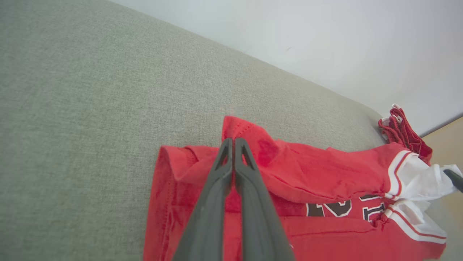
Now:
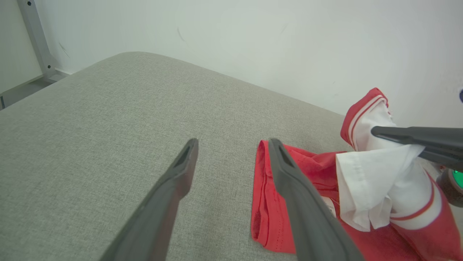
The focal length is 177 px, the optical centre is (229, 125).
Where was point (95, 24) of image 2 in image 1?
out of view
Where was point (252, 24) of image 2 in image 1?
out of view
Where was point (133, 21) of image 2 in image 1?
out of view
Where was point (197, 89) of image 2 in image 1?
[71, 43]
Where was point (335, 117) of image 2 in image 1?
[292, 82]
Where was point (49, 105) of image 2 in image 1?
out of view
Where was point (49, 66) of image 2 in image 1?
out of view
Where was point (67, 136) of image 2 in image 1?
out of view
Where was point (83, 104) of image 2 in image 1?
out of view
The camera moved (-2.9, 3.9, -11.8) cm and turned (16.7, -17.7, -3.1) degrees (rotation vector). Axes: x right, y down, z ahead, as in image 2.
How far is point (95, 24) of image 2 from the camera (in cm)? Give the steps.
Same point in image 1: out of view, so can't triangulate
Depth ≈ 56.4 cm
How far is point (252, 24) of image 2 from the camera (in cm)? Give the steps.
Same point in image 1: out of view, so can't triangulate
Depth ≈ 51.0 cm
